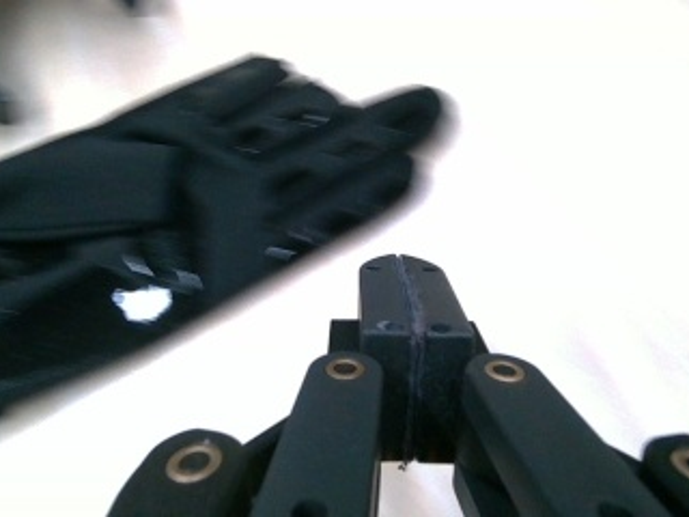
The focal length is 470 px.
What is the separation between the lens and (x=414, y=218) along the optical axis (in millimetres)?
161

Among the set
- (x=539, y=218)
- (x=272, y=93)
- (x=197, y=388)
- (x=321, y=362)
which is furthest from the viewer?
(x=272, y=93)

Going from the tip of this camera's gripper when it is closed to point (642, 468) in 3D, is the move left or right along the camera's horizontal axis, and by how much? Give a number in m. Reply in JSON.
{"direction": "right", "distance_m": 0.025}

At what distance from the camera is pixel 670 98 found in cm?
17.9

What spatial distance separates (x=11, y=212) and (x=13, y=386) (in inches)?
2.29

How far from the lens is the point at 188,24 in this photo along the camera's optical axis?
22.1 cm

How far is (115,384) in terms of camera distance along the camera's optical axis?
0.140m

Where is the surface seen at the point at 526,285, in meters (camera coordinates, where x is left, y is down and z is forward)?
(-0.057, 0.008, 0.147)

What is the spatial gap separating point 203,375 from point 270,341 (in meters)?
0.022

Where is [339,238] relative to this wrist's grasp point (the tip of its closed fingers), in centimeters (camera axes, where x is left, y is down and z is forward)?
(1.2, -1.3, 4.6)

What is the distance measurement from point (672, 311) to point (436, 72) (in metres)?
0.124

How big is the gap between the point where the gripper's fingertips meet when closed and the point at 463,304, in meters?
0.043

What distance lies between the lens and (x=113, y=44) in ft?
0.715

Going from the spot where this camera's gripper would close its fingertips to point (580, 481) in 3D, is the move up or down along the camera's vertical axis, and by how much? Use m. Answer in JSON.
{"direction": "down", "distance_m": 0.017}

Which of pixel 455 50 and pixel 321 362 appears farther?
pixel 455 50

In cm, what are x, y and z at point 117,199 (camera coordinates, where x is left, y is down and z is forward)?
(7.5, -2.0, 15.6)

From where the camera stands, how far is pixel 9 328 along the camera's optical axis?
0.455 ft

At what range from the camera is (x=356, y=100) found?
18.9 cm

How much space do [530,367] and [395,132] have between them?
4.75 inches

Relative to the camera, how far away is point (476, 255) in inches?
6.01

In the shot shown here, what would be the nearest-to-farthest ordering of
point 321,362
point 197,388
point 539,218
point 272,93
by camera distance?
point 321,362
point 197,388
point 539,218
point 272,93

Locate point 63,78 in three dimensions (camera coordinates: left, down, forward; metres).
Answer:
(0.125, -0.080, 0.209)

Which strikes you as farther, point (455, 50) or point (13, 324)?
point (455, 50)

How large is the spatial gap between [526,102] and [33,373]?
19.3 cm

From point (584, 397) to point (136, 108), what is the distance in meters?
0.183

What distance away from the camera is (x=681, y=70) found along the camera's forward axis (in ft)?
0.609

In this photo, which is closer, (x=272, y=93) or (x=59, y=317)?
(x=59, y=317)
